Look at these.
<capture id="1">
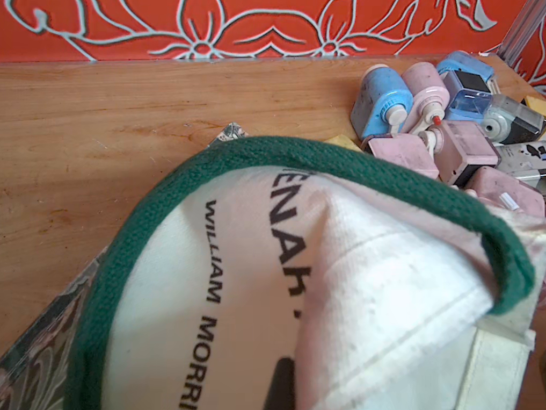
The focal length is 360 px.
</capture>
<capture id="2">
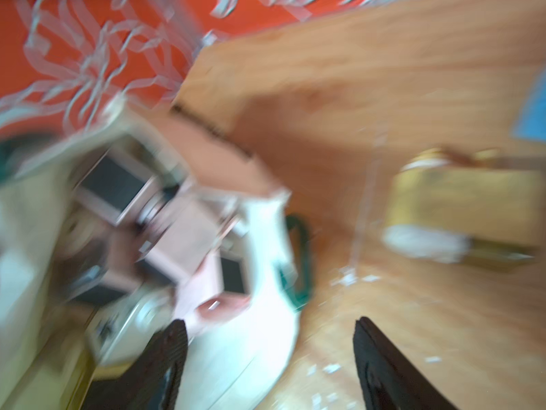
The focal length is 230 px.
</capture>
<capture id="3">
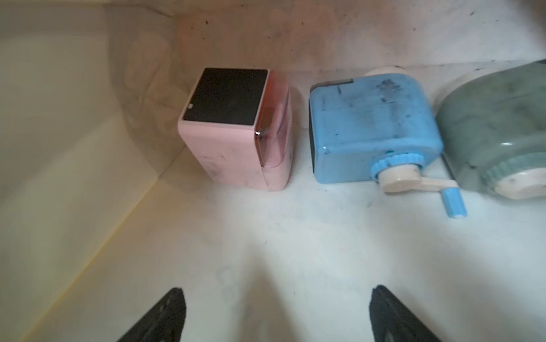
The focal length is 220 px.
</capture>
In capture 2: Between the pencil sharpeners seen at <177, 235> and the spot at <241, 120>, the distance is 26.6cm.
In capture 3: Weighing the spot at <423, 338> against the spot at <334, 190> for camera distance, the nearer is the spot at <423, 338>.
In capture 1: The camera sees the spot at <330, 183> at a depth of 11.9cm.
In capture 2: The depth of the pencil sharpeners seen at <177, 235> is 22.9cm.
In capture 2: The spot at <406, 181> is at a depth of 19.9cm.
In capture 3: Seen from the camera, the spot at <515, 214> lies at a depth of 14.1cm.
